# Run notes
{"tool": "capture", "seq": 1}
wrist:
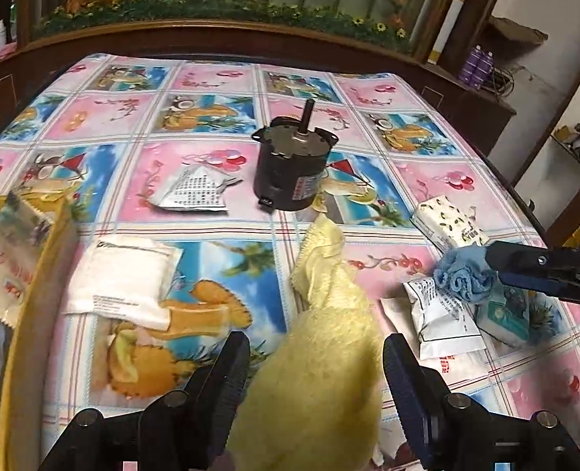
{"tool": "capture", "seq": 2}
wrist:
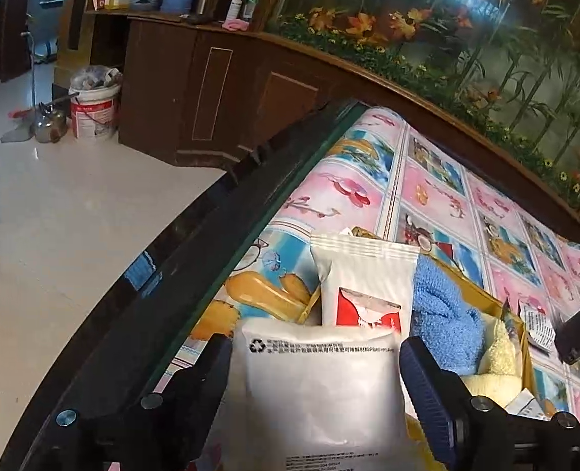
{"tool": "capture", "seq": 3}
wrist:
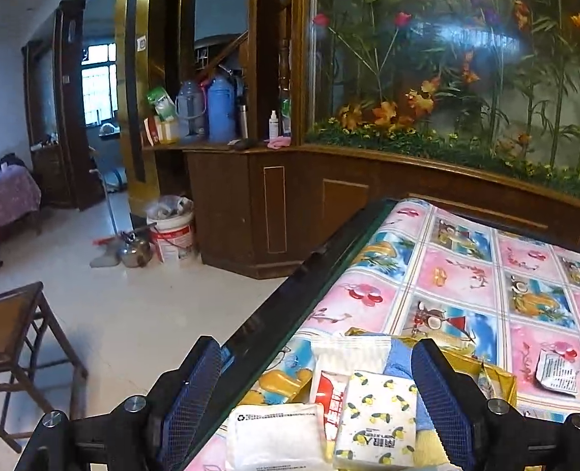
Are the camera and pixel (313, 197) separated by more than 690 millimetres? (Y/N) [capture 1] N
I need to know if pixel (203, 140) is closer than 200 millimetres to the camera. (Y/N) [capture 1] N
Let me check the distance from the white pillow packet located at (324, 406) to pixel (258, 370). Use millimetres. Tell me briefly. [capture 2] It's about 27 millimetres.
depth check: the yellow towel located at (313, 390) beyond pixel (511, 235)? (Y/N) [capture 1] N
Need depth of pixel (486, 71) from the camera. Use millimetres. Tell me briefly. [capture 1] 1134 millimetres, roughly.
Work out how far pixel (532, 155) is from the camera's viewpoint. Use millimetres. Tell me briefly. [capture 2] About 1112 millimetres from the camera.
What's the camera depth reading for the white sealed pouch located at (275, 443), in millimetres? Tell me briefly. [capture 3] Estimated at 181 millimetres.
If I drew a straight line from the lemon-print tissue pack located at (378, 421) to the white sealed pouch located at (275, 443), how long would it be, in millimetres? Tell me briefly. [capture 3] They're about 72 millimetres apart.
